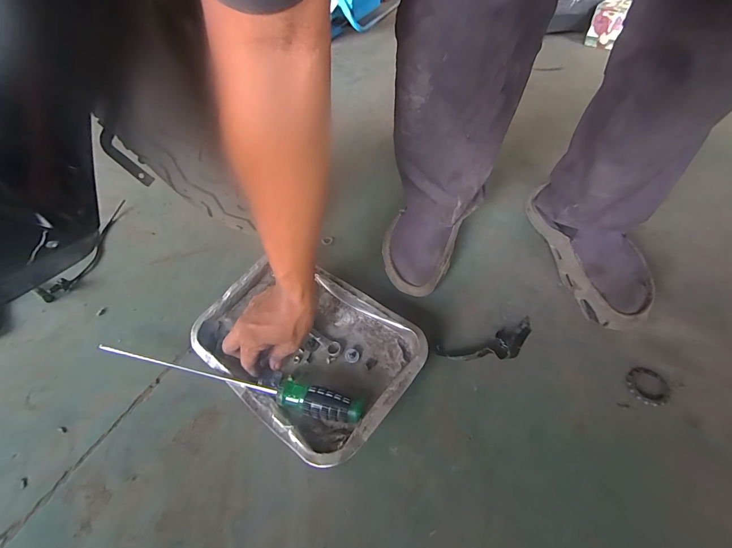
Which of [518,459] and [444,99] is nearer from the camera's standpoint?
[444,99]

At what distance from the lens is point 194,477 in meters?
0.398

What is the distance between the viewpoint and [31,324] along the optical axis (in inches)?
22.17

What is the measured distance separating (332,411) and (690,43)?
49.4cm

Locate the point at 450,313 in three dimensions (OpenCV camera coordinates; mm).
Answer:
(126, 59, 512)

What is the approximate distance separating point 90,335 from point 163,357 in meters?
0.149

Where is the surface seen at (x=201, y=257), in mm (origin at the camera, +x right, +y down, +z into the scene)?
(-302, -30, 625)

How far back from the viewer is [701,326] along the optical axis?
481mm

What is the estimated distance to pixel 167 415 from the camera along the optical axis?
0.445 metres

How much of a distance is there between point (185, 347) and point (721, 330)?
2.511ft

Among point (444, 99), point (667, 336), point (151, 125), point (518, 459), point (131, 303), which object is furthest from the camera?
point (131, 303)

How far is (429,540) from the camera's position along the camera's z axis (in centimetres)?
34.6

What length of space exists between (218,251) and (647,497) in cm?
68.1

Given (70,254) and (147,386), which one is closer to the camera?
(70,254)

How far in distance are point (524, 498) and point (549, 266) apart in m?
0.329

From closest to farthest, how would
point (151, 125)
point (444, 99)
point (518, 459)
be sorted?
1. point (444, 99)
2. point (151, 125)
3. point (518, 459)

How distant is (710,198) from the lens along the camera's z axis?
59.3cm

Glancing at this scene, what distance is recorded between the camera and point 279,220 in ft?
1.023

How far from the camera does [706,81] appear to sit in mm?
300

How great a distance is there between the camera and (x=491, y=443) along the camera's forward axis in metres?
0.400

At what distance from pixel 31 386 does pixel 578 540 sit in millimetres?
717

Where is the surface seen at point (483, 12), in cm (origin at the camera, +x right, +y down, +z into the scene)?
(8.6, -19.1, 24.9)
